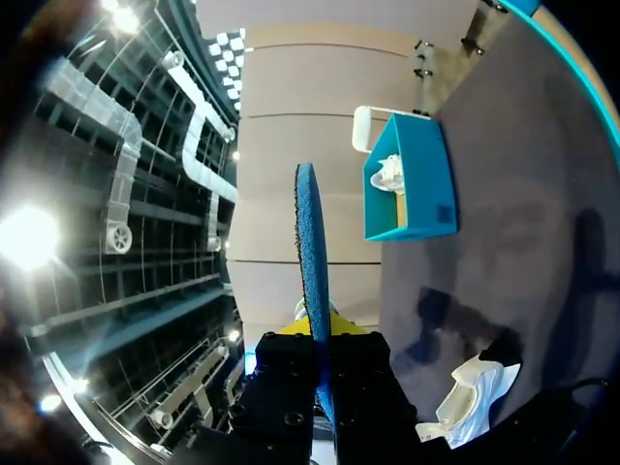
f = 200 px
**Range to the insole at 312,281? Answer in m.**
0.08

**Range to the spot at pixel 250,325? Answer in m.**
2.00

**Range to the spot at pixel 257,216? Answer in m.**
1.81

